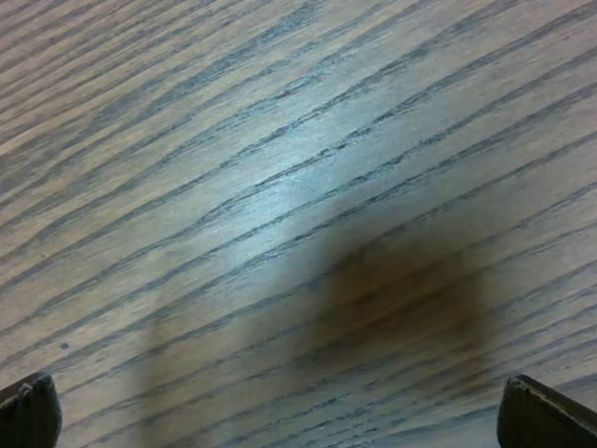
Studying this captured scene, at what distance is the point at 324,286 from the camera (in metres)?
0.128

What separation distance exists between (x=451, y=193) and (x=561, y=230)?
29 millimetres

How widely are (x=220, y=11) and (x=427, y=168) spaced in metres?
0.074

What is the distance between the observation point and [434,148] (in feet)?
0.410

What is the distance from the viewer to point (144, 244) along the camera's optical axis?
0.436 ft

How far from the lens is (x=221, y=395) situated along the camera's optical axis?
0.428ft

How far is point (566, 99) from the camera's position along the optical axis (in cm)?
12.2

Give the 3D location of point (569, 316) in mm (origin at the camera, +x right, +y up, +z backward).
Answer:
(70, -24, -121)

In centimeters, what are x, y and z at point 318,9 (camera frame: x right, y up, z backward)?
(0.6, 6.0, -12.8)

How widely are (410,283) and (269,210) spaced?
0.143 feet

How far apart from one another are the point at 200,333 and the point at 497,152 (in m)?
0.096

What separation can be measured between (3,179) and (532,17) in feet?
0.523

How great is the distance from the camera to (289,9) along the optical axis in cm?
12.9

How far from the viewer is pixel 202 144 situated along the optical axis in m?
0.132

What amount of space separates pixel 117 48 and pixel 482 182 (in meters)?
0.111

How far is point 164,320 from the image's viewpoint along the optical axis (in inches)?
5.21

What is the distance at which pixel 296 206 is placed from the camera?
0.129 metres

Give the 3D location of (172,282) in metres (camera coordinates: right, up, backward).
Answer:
(-0.037, -0.017, -0.132)
